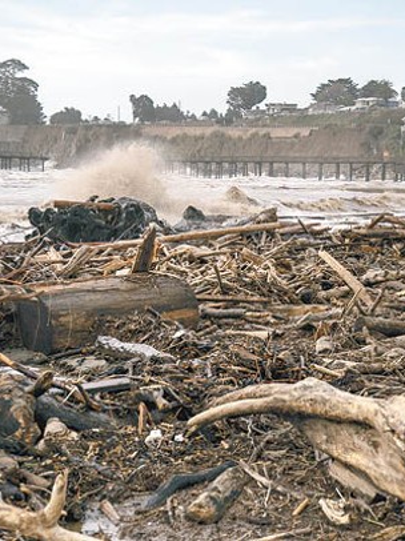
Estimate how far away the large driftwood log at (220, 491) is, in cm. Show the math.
Edges: (190, 521), (243, 469)
Physical span ≈ 35.8 cm
Apparent span = sqrt((243 - 190)^2 + (521 - 469)^2) = 74 px
Focal length ≈ 850 px
Distance from the camera = focal length * physical span / apparent span = 850 * 35.8 / 74 = 411.2 cm
